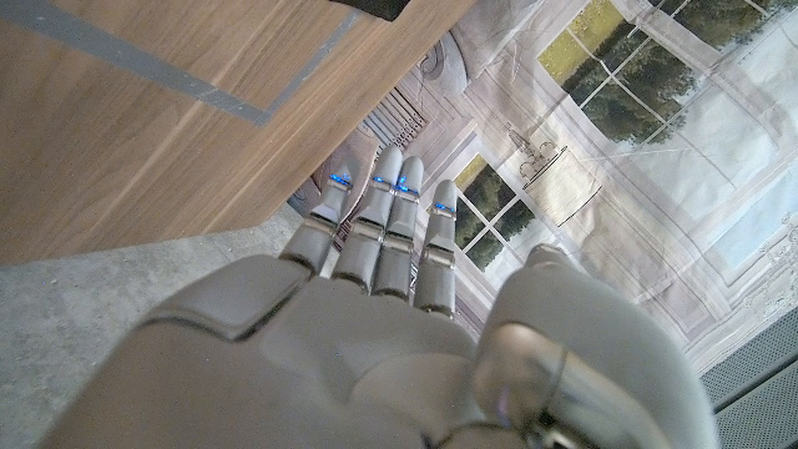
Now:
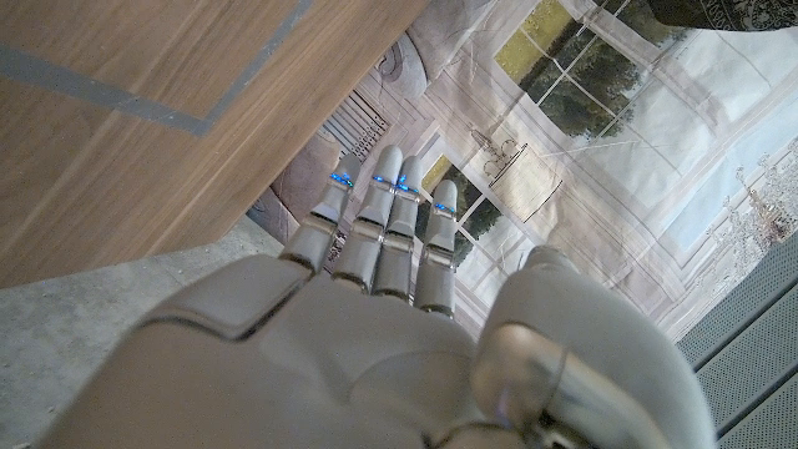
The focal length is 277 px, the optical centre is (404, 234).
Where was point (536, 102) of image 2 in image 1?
[579, 105]
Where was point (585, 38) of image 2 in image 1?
[637, 39]
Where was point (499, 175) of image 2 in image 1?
[535, 177]
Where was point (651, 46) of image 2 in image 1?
[710, 50]
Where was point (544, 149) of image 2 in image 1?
[584, 153]
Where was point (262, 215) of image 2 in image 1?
[301, 203]
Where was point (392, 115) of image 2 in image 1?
[430, 113]
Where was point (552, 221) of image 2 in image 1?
[589, 227]
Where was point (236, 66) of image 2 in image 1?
[297, 63]
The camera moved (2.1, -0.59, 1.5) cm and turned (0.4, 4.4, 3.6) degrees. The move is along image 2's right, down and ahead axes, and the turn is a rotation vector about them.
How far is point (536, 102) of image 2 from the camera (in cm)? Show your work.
Match in image 1: (579, 105)
Lens distortion: small, but non-square pixels can throw off triangulation
Depth ≈ 56.3 cm
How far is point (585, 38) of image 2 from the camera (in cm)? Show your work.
Match in image 1: (637, 39)
Lens distortion: small, but non-square pixels can throw off triangulation
Depth ≈ 53.8 cm
